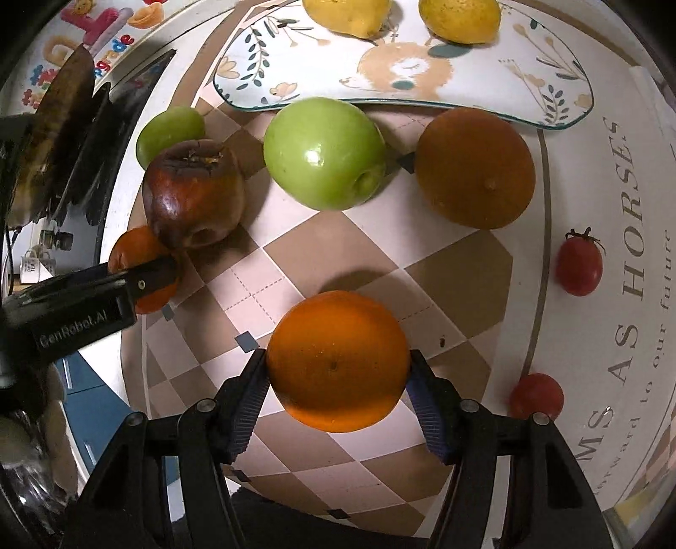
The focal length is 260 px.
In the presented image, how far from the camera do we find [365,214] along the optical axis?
13.4 centimetres

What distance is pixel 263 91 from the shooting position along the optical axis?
0.140 metres

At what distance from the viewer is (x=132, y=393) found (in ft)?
0.650

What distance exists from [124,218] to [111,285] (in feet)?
0.653

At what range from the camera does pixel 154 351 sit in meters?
0.182

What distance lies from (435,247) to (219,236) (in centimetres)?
11.5

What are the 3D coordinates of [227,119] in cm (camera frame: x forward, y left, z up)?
(16.2, 8.6, 13.2)

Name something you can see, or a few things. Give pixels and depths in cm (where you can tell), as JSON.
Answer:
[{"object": "dark pan", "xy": [58, 123]}, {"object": "dark bruised apple", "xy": [192, 194], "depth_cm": 10.6}, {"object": "patterned plate", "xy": [402, 80], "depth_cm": 11.8}]

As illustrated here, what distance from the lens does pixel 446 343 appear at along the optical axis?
12.3 centimetres

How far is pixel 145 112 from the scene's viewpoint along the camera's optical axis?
0.206 m

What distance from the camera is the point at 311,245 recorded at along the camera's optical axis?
0.466 feet

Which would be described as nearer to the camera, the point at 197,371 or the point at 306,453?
the point at 306,453

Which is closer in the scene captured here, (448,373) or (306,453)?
(448,373)

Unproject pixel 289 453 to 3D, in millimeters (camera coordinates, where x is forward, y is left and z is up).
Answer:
(147, 32, -111)

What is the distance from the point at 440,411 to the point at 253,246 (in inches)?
5.22

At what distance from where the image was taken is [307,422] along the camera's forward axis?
0.322 ft

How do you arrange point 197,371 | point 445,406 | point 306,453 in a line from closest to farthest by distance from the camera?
1. point 445,406
2. point 306,453
3. point 197,371

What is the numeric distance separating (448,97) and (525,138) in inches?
2.07
